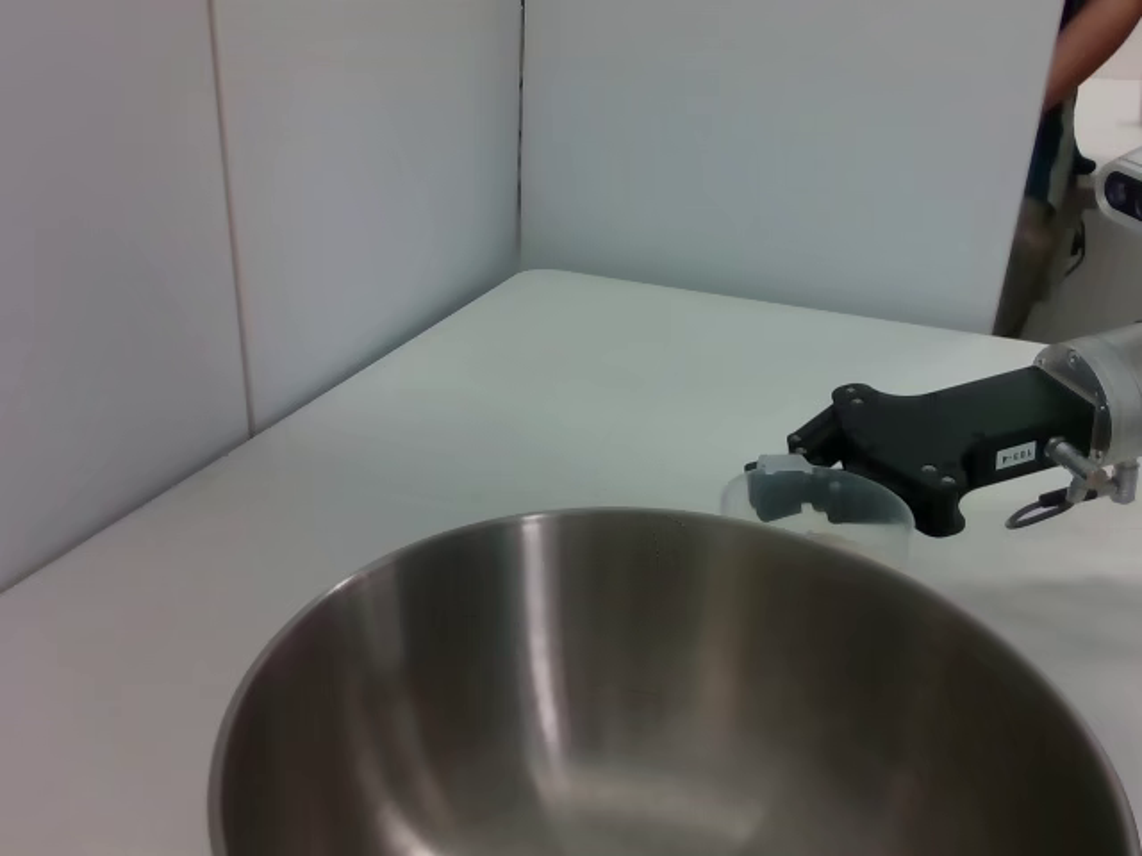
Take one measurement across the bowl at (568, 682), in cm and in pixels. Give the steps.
Real size ≈ 20.7 cm
Edges: (243, 683), (1044, 683)
Size in the image = 1044 - 243 = 801 px
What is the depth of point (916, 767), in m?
0.320
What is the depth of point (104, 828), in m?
0.361
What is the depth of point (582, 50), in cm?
86.3
